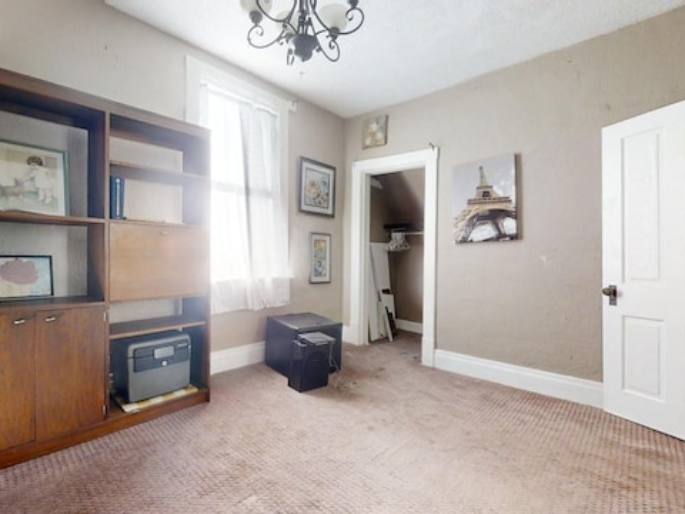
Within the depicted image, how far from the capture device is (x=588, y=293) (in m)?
2.73

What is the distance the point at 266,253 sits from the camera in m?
3.28

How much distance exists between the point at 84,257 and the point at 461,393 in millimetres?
2858

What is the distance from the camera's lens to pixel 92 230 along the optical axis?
2011 millimetres

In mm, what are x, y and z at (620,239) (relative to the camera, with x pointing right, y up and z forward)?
(1824, 120, 2501)

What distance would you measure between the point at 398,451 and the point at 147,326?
1681 millimetres

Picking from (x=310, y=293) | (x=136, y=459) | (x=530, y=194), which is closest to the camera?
(x=136, y=459)

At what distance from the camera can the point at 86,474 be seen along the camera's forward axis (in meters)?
1.53

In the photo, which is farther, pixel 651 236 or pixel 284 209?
pixel 284 209

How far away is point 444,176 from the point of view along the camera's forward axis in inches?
133

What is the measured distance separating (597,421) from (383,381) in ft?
4.65

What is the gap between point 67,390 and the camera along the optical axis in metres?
1.71

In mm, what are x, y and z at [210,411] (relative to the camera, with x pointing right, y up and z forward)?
(-877, -1014, 2218)

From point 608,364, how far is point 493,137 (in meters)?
1.93

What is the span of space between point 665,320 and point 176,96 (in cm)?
361

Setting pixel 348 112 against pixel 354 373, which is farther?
pixel 348 112

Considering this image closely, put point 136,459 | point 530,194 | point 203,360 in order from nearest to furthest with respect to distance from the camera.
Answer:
point 136,459 → point 203,360 → point 530,194

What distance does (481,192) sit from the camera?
3167mm

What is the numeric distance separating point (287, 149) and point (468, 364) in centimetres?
267

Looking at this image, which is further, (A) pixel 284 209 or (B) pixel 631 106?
(A) pixel 284 209

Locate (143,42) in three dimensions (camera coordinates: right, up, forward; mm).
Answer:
(-1441, 1545, 2384)

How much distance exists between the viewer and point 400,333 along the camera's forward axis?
195 inches

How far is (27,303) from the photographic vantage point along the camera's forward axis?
169cm
